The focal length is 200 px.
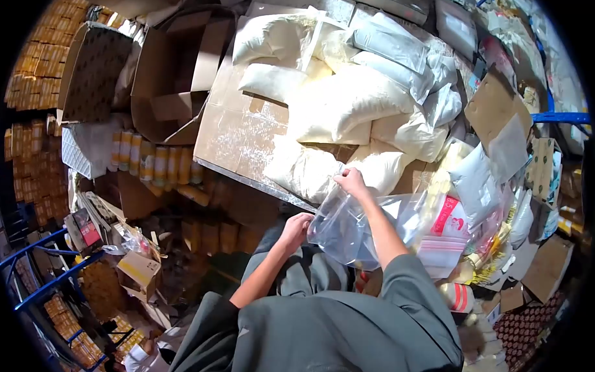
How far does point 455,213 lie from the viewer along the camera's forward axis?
1.787 ft

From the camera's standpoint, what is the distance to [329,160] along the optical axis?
58.9 centimetres

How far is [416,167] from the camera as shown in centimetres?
66.6

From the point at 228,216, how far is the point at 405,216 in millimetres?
1346

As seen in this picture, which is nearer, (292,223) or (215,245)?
(292,223)

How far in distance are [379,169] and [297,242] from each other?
346 mm

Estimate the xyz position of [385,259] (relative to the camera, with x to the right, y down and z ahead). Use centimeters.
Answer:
(19.5, 16.3, 39.1)

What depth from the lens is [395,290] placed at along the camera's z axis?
0.945 ft

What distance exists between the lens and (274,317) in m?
0.266

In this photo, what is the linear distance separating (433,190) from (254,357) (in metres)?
0.750

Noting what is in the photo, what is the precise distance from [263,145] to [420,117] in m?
0.567

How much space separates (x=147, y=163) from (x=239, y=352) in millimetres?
1057

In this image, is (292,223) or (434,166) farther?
(434,166)

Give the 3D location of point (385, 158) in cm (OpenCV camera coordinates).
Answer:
(28.7, -8.8, 60.0)

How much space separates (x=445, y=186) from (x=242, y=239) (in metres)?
1.534

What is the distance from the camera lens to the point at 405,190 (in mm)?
691

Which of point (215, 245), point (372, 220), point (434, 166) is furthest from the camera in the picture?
point (215, 245)

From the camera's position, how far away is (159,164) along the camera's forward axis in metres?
0.913

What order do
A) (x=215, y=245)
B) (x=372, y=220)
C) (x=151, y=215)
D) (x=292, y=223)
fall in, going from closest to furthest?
(x=372, y=220) → (x=292, y=223) → (x=151, y=215) → (x=215, y=245)

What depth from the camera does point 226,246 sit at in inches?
59.84

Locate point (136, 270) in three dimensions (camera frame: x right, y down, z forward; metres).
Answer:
(-0.954, 0.510, 0.816)

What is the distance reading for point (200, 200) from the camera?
1229mm

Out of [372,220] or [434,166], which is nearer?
[372,220]
